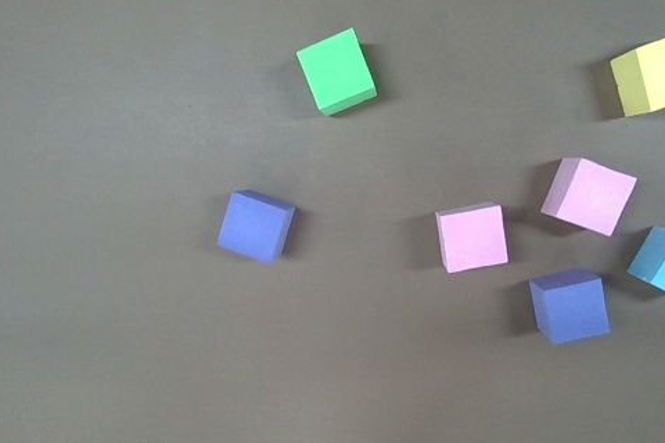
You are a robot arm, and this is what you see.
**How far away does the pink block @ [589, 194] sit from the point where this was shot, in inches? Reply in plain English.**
The camera's distance to the pink block @ [589, 194] comes out to 21.1 inches.

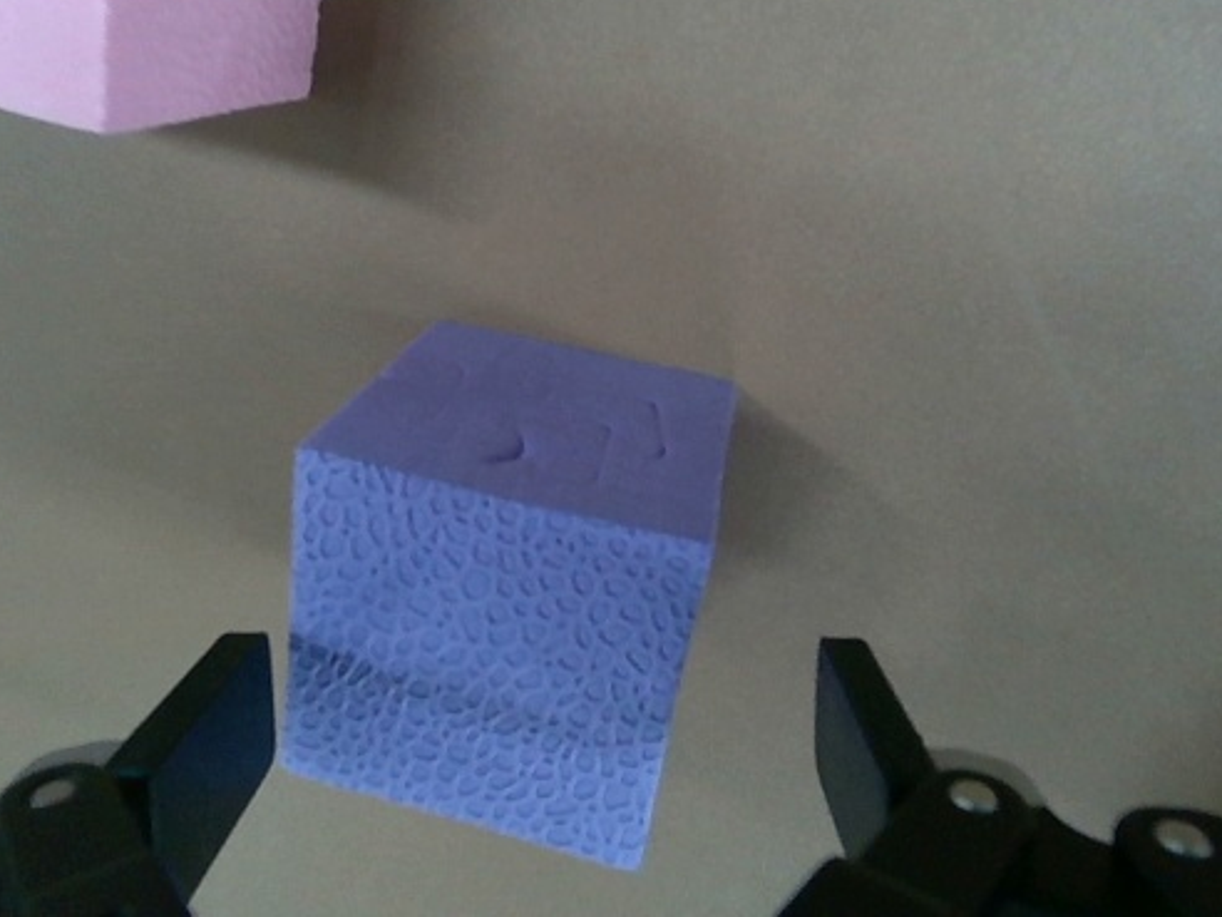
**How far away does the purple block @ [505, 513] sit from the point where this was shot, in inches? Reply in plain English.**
The camera's distance to the purple block @ [505, 513] comes out to 5.2 inches.

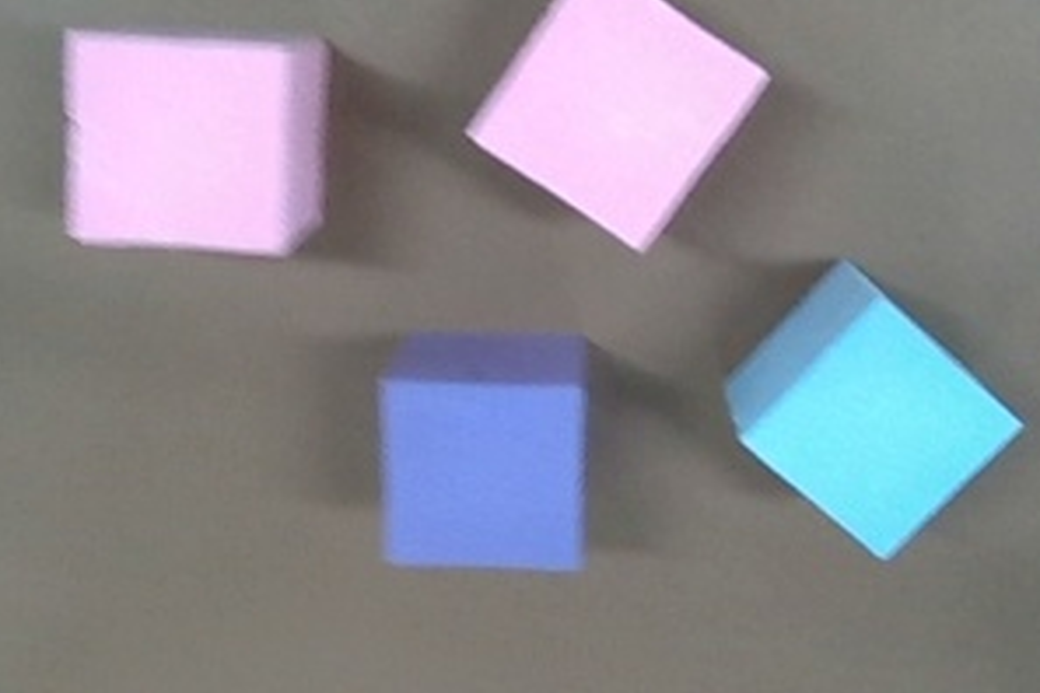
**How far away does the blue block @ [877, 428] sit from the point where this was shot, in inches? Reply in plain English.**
The camera's distance to the blue block @ [877, 428] comes out to 16.0 inches.

